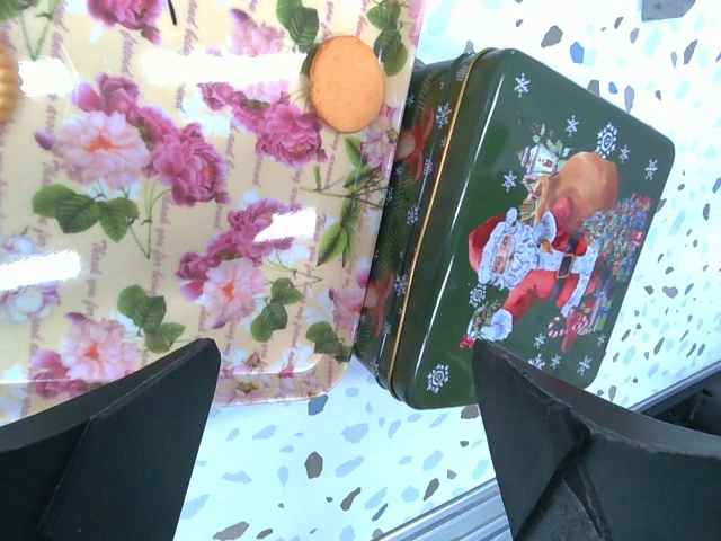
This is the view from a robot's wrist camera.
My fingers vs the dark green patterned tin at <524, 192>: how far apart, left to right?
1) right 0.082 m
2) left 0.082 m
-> 1) right 0.082 m
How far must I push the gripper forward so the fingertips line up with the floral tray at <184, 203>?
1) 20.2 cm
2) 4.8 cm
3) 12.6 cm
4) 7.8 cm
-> 4) 7.8 cm
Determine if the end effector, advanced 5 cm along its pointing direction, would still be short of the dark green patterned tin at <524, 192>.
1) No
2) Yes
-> 2) Yes
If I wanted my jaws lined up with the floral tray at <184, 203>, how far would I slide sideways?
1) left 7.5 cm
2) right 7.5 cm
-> 1) left 7.5 cm
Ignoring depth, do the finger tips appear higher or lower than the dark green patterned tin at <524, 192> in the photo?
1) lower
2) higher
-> 1) lower
